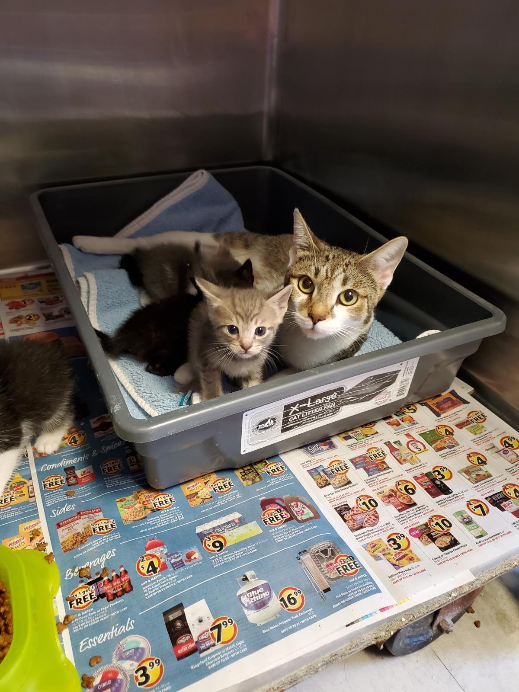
is the black kitten at (164, 327) behind the blue folded towel at (127, 297) depth-wise
Reply YES or NO. -> NO
is the adult tabby cat at (311, 278) behind the spot at pixel (171, 576) depth-wise
Reply YES or NO. -> YES
is the spot at pixel (53, 202) behind the litter pan product label at (326, 405) depth-wise
Reply YES or NO. -> YES
